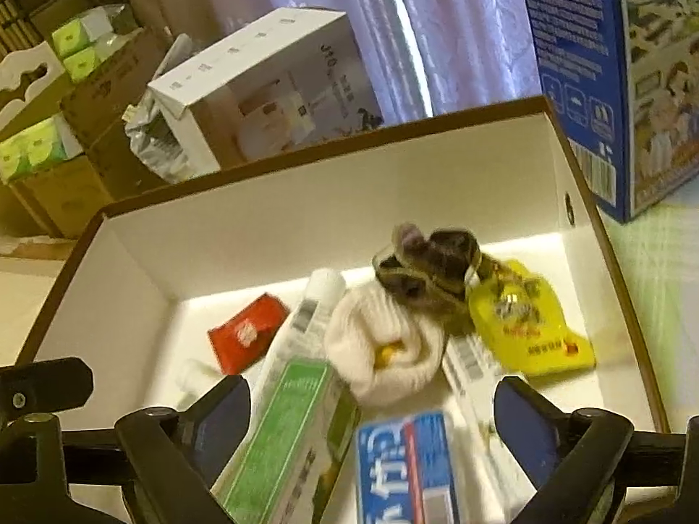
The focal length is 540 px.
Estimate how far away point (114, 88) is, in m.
1.056
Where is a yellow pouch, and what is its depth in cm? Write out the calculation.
Location: (516, 312)
Endpoints: (491, 275), (557, 373)
Apparent size = √((557 − 491)² + (373 − 275)²) = 118 px
Real size ≈ 6.9 cm
Depth = focal length × real size ÷ apparent size = 540 × 6.9 ÷ 118 = 31.6 cm
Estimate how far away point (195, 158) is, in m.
0.526
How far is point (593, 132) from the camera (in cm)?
34.5
